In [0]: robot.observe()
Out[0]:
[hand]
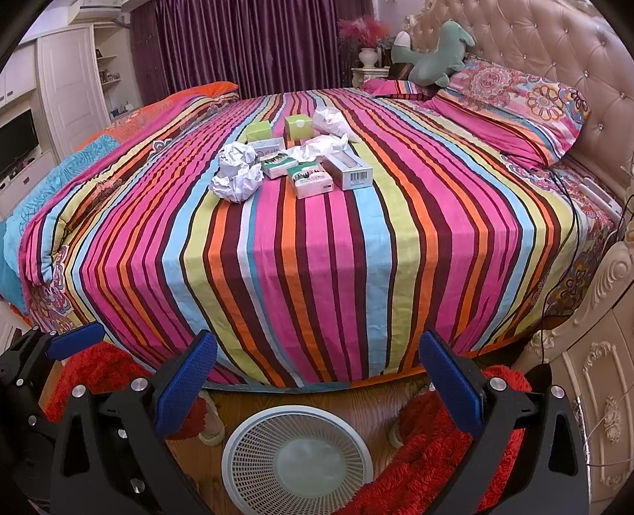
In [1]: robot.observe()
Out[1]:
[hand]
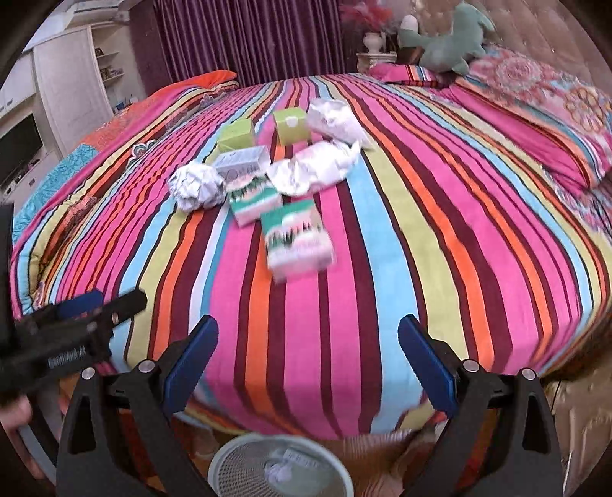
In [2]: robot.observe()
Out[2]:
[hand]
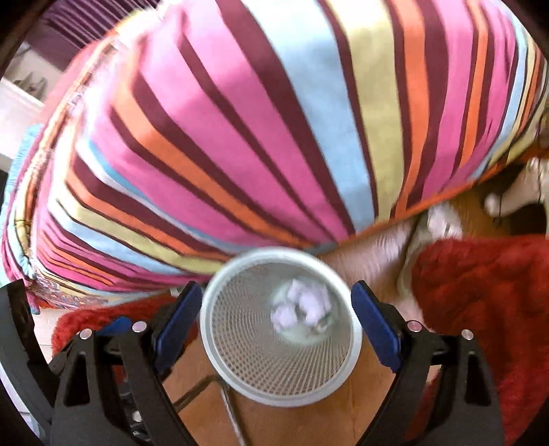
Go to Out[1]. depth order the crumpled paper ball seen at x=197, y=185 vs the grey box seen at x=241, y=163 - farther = the grey box
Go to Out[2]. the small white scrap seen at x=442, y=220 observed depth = 0.339 m
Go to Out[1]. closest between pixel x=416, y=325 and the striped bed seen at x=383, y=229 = pixel x=416, y=325
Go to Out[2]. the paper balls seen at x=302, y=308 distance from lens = 0.407 m
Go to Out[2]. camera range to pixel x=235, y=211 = 0.187 m
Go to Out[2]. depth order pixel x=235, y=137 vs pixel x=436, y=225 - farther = pixel x=436, y=225
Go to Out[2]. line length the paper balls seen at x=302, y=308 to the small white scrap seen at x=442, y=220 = 0.352 m
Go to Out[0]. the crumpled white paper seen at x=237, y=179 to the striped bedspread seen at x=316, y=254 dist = 0.153 m
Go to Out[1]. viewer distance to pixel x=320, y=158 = 0.250 m
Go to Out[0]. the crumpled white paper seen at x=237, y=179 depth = 0.317 m
